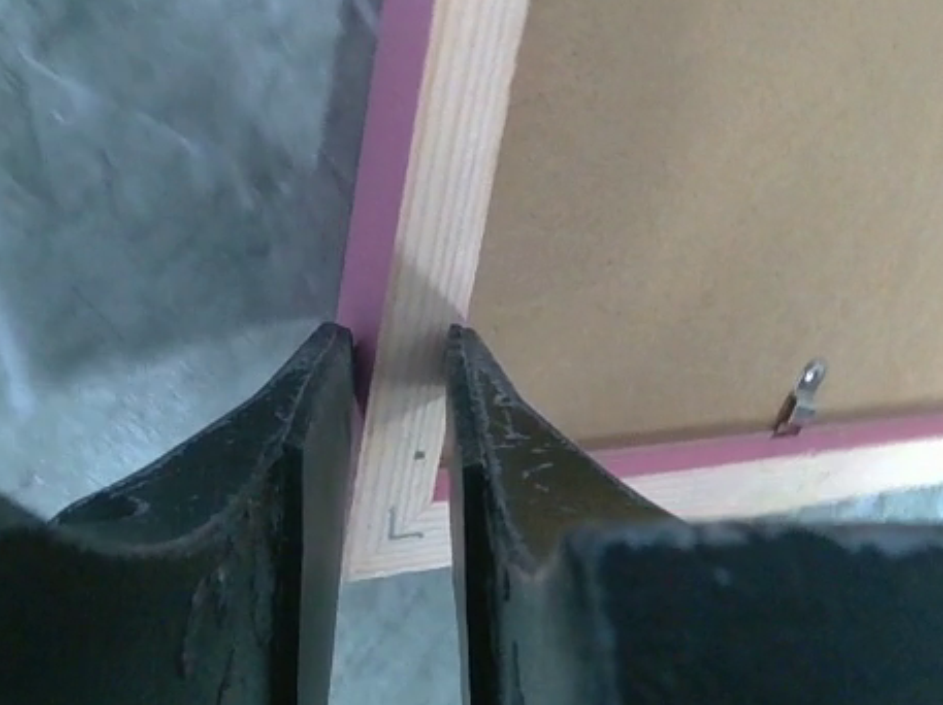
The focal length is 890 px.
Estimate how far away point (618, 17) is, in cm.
15.9
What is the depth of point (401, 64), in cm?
14.1
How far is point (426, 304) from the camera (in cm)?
15.1
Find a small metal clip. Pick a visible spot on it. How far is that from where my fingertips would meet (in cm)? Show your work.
Where the fingertips would meet: at (402, 339), depth ≈ 14.9 cm
Small metal clip: at (797, 415), depth ≈ 21.8 cm
Forward = object depth − fingertip depth = 21.8 − 14.9 = 6.9 cm
Right of the fingertips ≈ 9.4 cm
Down from the fingertips ≈ 2.7 cm
Distance = √(forward² + right² + down²) = √(6.9² + 9.4² + 2.7²) = 12.0 cm
